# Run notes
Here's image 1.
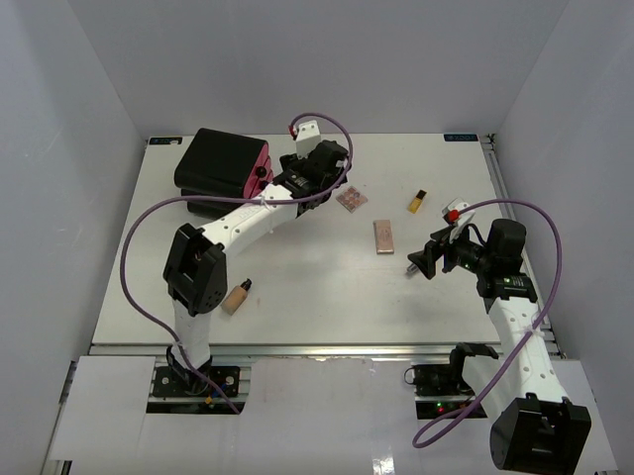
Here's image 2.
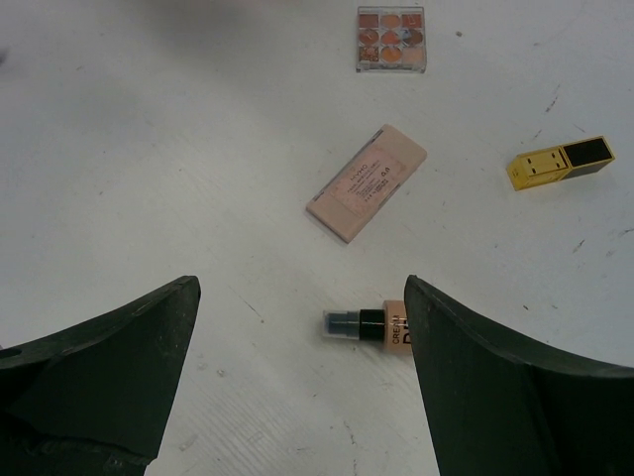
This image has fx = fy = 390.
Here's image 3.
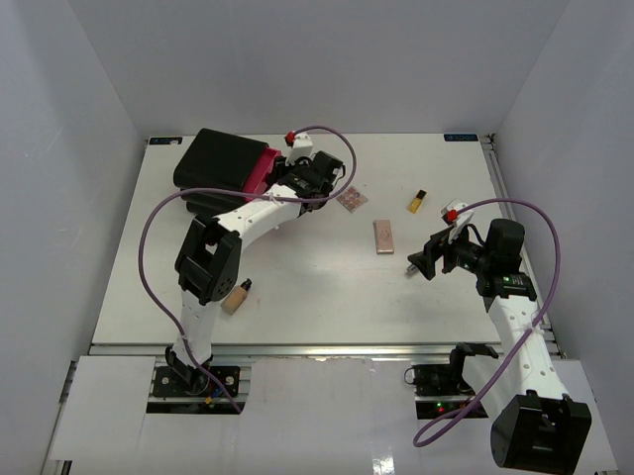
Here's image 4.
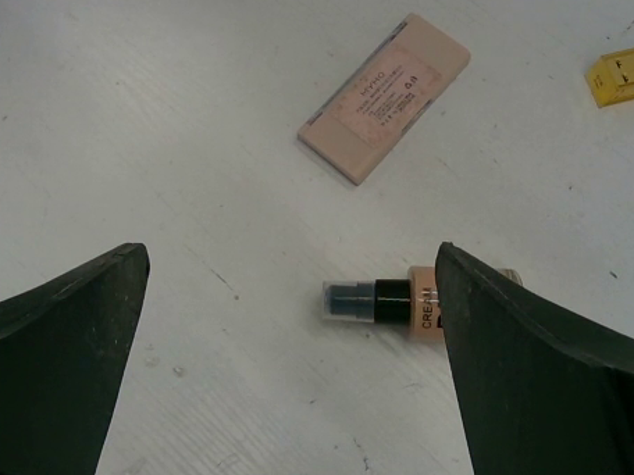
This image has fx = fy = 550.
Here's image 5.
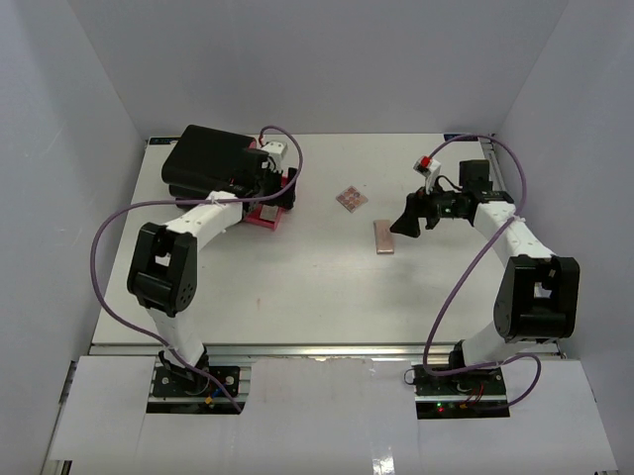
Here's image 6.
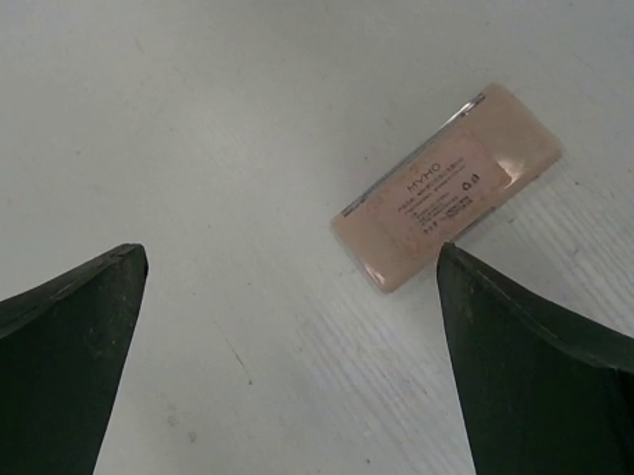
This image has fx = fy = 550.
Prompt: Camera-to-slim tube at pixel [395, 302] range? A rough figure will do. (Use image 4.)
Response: 26 cm

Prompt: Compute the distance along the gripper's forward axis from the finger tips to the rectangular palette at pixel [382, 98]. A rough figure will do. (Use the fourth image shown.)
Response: 16 cm

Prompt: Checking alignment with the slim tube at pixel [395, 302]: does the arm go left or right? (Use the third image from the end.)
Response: right

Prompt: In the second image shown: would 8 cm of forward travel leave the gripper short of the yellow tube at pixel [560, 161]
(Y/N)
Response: Y

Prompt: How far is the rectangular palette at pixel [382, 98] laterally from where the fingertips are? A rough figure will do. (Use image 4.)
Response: 5 cm right

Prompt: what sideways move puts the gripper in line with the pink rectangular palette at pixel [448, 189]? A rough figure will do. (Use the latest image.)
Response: 7 cm right

